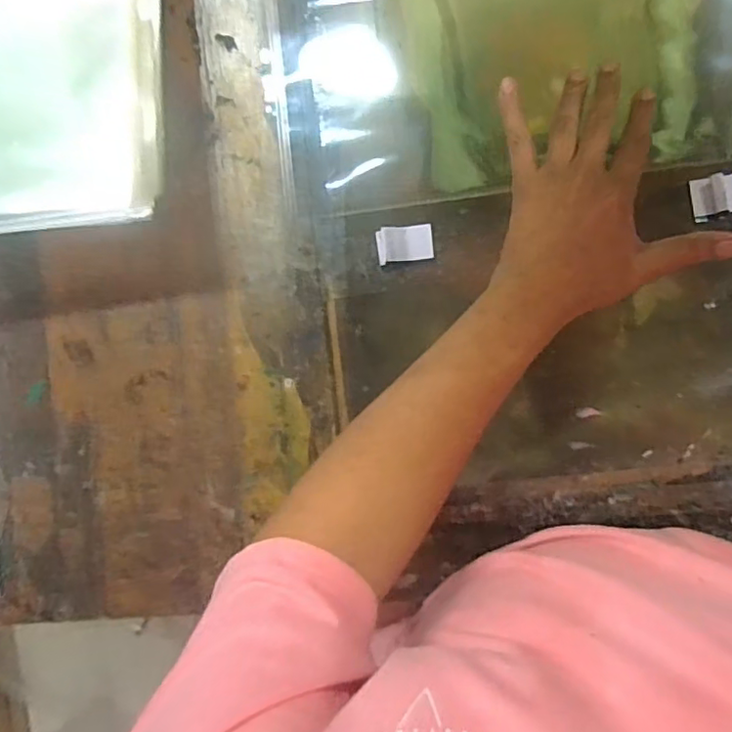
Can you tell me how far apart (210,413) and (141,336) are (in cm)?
8.7

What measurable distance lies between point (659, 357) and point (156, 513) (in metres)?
0.49

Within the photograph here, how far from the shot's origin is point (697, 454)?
1.272 feet

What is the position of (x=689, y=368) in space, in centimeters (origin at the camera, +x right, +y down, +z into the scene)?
(32.0, 0.3, 53.8)

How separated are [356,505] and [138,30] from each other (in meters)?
0.37

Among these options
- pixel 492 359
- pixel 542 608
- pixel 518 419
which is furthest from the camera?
pixel 518 419

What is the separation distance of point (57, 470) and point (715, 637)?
1.624 feet

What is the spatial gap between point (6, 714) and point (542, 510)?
5.769ft

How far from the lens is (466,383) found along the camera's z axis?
1.196ft

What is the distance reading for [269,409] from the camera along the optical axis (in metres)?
0.48

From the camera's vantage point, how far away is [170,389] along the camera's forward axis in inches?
19.93

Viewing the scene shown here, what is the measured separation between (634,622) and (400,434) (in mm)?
157

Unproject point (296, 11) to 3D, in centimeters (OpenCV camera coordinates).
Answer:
(-5.4, -28.5, 45.1)

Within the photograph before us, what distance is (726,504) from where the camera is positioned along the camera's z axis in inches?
15.11

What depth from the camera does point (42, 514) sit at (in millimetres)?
543

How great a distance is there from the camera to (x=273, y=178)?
46.8cm

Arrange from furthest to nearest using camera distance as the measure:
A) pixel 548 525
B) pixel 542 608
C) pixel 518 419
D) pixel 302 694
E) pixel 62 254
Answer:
1. pixel 518 419
2. pixel 62 254
3. pixel 548 525
4. pixel 542 608
5. pixel 302 694

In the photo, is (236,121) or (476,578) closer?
(476,578)

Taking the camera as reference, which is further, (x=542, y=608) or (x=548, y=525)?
(x=548, y=525)

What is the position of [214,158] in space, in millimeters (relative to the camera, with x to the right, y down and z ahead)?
(-119, -169, 478)

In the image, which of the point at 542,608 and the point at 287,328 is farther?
the point at 287,328

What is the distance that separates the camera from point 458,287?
441 millimetres

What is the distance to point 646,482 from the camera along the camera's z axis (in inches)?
15.81
